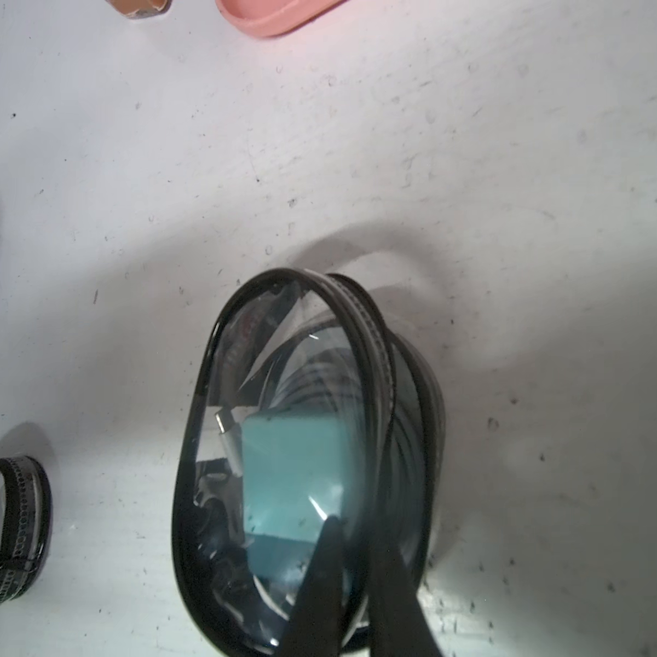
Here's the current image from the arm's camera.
**Approach-axis distance from fingertips to the teal charger located at (293, 472), please.**
0.5 inches.

**How far left/right must the TCP travel to sit in line with the teal charger located at (293, 472)?**
Left: 0.7 inches.

**How far is the teal charger located at (293, 472) from the tool's pointing line, up or down, in the wrist camera image?**
Up: 0.3 inches.

